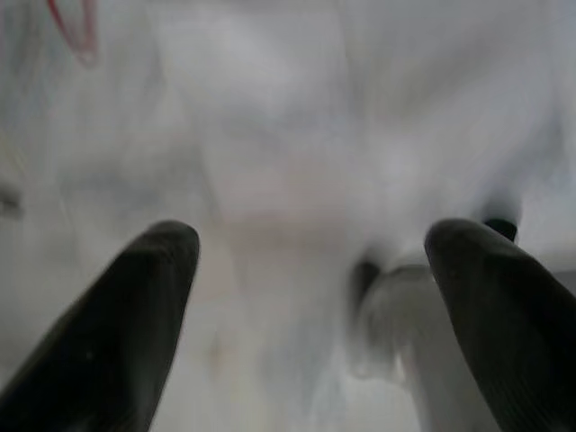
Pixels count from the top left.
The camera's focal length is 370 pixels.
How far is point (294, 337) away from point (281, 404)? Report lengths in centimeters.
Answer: 13.3cm
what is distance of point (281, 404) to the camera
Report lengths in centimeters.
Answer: 65.9cm
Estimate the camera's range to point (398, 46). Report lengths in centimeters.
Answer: 56.1cm
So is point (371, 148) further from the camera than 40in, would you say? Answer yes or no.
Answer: No
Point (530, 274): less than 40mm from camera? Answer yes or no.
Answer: No
